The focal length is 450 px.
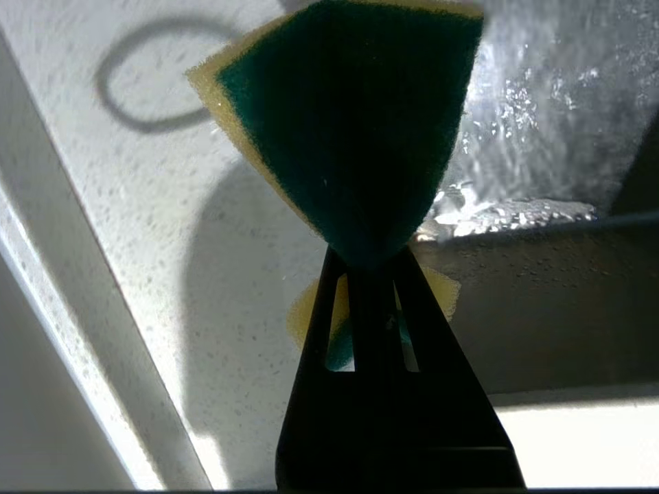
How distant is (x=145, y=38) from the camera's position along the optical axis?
8.12 inches

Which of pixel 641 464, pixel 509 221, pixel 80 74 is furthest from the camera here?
pixel 509 221

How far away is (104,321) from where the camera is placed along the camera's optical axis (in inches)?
9.99

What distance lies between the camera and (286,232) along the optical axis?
0.242 m

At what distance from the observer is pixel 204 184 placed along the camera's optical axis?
0.769ft

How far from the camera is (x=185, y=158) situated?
0.229 meters

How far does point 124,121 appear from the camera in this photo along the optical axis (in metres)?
0.224

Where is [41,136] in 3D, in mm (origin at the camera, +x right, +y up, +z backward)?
(-148, 56, -227)

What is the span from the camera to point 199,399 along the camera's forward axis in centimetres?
30.5

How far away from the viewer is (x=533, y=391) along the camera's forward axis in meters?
0.286

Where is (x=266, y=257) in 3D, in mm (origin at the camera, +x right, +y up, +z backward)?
(-35, -6, -250)

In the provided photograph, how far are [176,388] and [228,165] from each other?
6.53 inches

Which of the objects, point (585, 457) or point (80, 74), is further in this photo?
point (585, 457)

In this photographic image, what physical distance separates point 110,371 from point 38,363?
1.52 inches

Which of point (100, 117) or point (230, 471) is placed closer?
point (100, 117)

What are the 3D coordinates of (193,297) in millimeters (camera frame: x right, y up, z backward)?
(-82, -30, -267)

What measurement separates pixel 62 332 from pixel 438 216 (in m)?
0.332

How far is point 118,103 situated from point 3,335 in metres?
0.124

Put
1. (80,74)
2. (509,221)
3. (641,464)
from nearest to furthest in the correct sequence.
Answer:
(80,74), (641,464), (509,221)

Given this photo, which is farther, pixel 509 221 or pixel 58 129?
pixel 509 221

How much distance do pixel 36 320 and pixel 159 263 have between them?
0.219 ft

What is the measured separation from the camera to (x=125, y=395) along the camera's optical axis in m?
0.263

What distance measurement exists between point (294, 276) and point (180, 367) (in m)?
0.109
